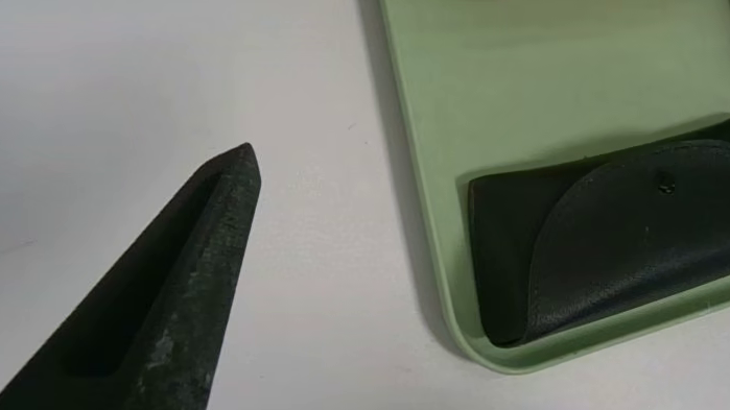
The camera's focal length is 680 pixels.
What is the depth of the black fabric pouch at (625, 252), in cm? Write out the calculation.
Physical size ≈ 6.6 cm
Endpoints: (603, 156), (638, 306)
Size in pixels = sqrt((638 - 603)^2 + (306 - 156)^2) = 154 px
Distance from the camera = focal length * physical size / size in pixels = 680 * 6.6 / 154 = 29.1 cm
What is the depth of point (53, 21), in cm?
25.0
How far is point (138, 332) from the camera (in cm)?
7.8
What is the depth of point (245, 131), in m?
0.27
